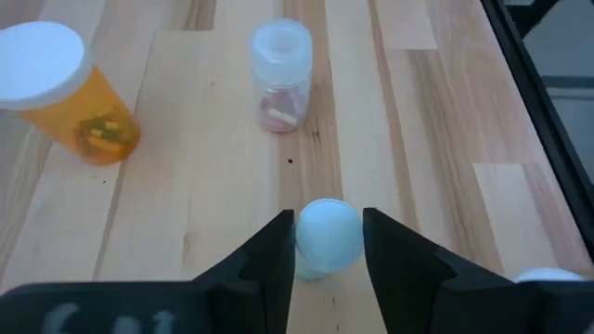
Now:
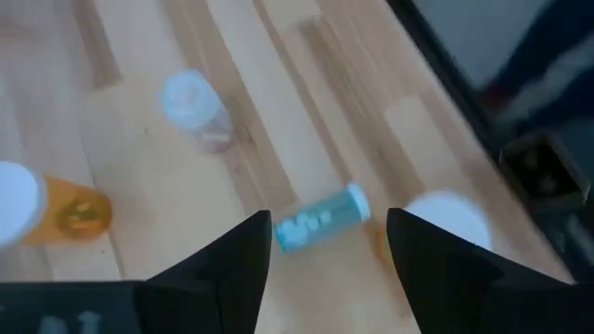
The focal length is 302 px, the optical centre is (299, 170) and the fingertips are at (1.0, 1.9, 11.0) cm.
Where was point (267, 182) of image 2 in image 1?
[317, 186]
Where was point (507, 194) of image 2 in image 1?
out of view
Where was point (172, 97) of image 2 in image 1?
[266, 39]
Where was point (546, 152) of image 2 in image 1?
out of view
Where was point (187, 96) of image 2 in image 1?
[284, 44]
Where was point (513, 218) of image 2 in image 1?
out of view
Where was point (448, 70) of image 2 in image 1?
[570, 163]
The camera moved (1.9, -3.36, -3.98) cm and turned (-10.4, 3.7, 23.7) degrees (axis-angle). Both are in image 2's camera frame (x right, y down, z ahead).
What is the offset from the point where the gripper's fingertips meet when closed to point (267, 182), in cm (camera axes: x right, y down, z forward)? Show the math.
In image 1: (317, 186)
Lens distortion: small
Without the rotation = (317, 186) rotated by (10.4, -3.7, -23.7) degrees = (292, 128)
Parallax in y = 128 - 182 = -54 px
Pixels from centre = 128 - 170 = -42 px
Depth = (focal length * move down - pixels from centre * move ahead) / parallax = (302 * (-3.36) - (-42) * (-3.98)) / (-54) = (-1014.72 - 167.16) / (-54) = -1181.88 / (-54) = 21.9 cm
Right of the camera = (x - centre x) * depth / focal length = (267 - 299) * 21.9 / 302 = -2.3 cm
Down from the camera = (y - centre y) * depth / focal length = (182 - 170) * 21.9 / 302 = 0.9 cm
Offset = (right, down, depth) - fingertips = (-2.3, 0.9, 21.9) - (1.0, 1.9, 11.0) = (-3.3, -1.0, 10.9) cm
Would closing now pinch that exact spot? no
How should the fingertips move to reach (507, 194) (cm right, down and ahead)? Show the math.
In image 1: out of view, so can't triangulate
Depth ~ 21.1 cm
Right of the camera ~ 14.7 cm
Down from the camera ~ 1.7 cm
Offset = (right, down, depth) - fingertips = (14.7, 1.7, 21.1) - (1.0, 1.9, 11.0) = (13.7, -0.2, 10.1) cm
Would closing now pinch that exact spot? no
